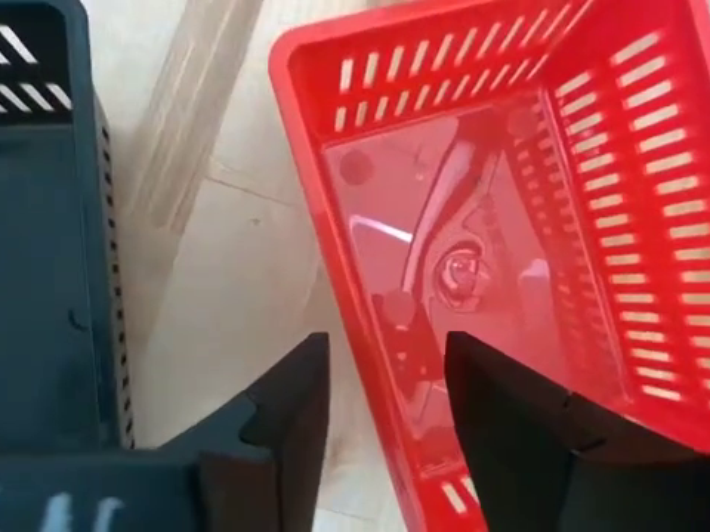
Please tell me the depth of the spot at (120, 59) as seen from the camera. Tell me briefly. Estimated at 16.1 centimeters.
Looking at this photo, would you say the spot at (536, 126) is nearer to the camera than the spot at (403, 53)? No.
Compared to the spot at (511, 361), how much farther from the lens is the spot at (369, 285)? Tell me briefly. 8.3 centimeters behind.
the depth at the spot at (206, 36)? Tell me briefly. Maybe 16.6 centimeters.
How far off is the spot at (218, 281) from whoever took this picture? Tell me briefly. Around 16.5 centimeters.
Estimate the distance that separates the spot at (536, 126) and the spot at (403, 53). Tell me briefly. It comes to 7.5 centimeters.
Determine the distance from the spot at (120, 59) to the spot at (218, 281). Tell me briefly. 8.3 centimeters
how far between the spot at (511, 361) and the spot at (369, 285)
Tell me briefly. They're about 8.7 centimeters apart.
